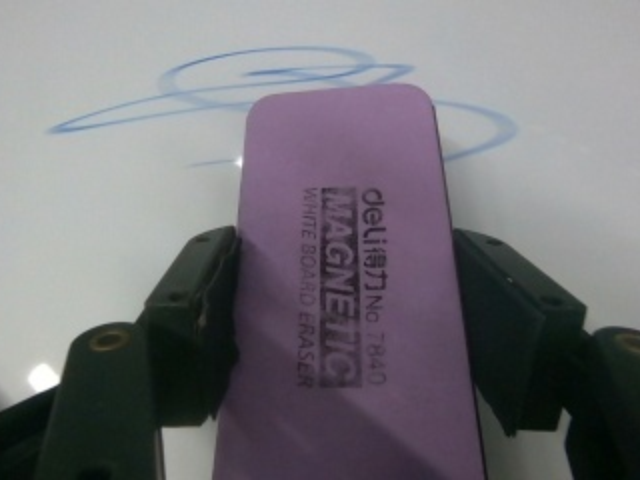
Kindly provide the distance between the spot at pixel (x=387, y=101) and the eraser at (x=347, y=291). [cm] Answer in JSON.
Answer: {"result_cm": 4.5}
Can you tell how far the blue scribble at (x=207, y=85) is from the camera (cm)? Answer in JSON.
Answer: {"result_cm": 16.5}
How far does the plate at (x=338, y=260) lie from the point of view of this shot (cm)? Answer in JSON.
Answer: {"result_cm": null}
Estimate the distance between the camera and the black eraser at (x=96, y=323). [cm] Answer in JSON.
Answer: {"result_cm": null}
